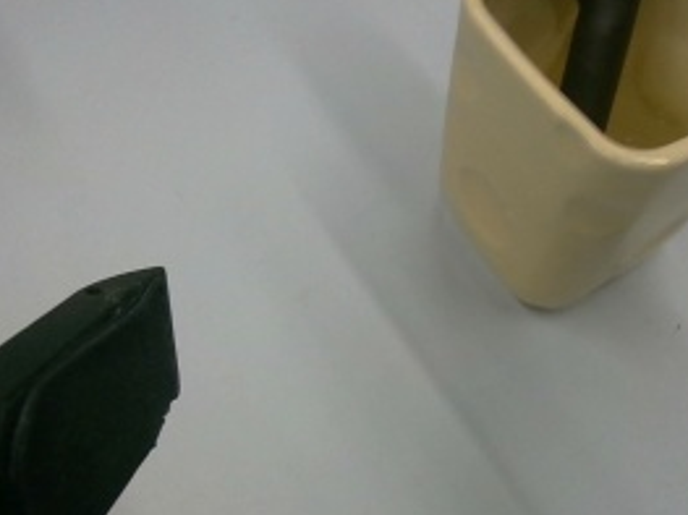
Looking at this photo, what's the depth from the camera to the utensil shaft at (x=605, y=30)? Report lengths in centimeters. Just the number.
17.6

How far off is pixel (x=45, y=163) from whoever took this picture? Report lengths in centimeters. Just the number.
28.2

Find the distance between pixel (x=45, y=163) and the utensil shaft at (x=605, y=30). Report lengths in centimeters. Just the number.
25.0

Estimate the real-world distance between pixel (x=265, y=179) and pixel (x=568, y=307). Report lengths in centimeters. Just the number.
14.6

